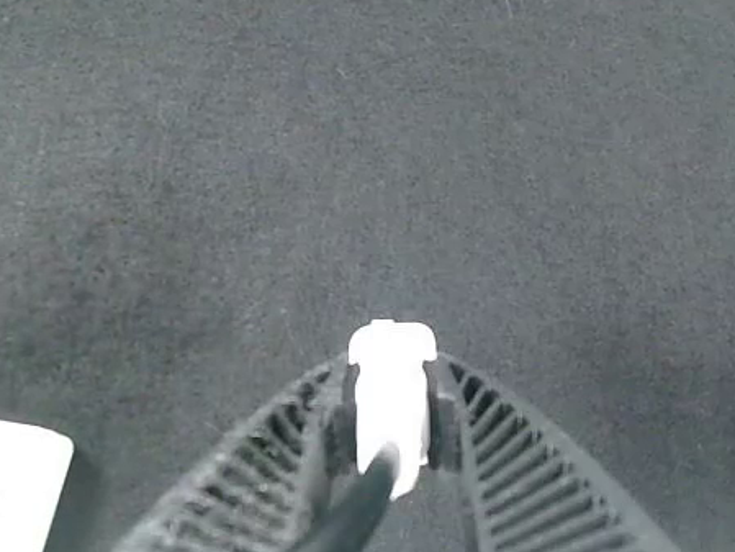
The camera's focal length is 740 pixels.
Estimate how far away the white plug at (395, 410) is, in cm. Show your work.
Actual size ≈ 1.1 cm
Edge pixels: (357, 410), (428, 410)
Size in pixels = 428 - 357 = 71 px
Depth = focal length * actual size / size in pixels = 740 * 1.1 / 71 = 11.5 cm
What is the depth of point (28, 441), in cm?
19.1
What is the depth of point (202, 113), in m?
0.241
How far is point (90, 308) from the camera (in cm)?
21.8
